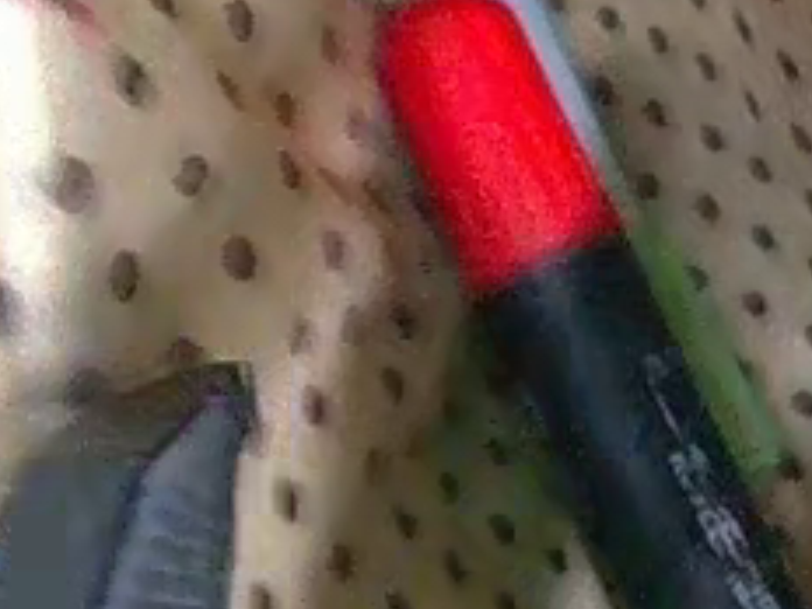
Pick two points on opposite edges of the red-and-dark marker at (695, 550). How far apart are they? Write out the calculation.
Physical size ~ 1.6 cm
Edges: (612, 587), (760, 523)
Size in the image = sqrt((760 - 612)**2 + (587 - 523)**2) = 161 px
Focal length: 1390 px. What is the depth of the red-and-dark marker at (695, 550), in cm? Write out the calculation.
Depth = focal length * physical size / size in the image = 1390 * 1.6 / 161 = 13.8 cm
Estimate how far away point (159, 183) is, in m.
0.098
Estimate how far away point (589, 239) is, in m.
0.141
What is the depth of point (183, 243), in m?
0.102
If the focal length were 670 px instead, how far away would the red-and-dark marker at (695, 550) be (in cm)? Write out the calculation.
Depth = focal length * physical size / size in the image = 670 * 1.6 / 161 = 6.7 cm
